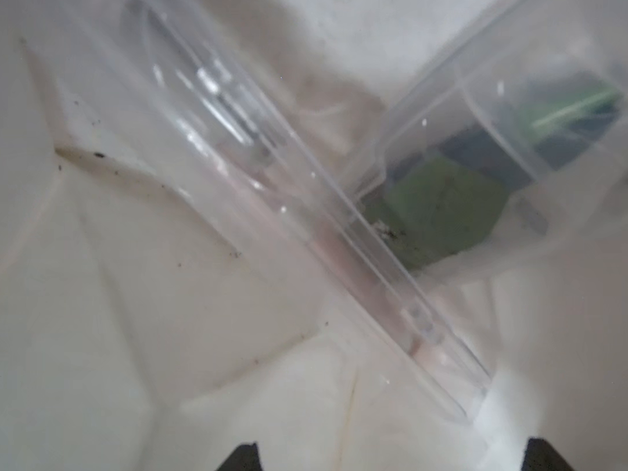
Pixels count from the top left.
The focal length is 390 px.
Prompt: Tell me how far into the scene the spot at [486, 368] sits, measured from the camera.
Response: Looking through the camera, the spot at [486, 368] is about 17.7 cm away.

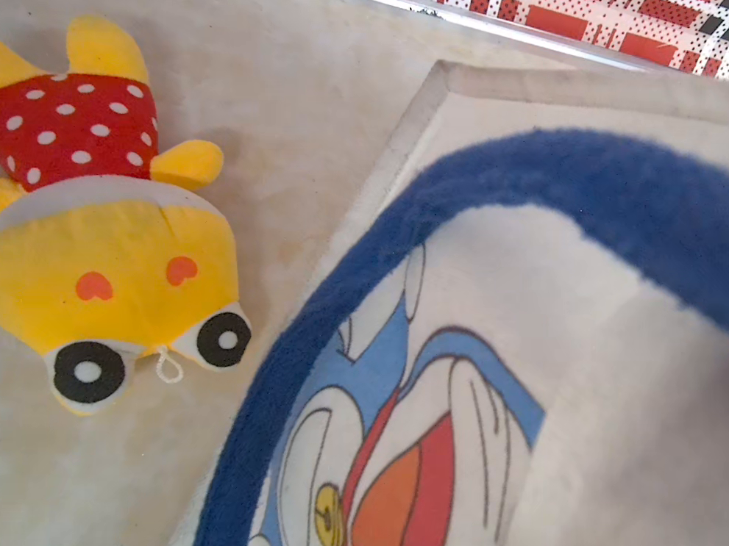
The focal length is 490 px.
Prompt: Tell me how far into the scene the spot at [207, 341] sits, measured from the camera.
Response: Looking through the camera, the spot at [207, 341] is about 31.2 cm away.

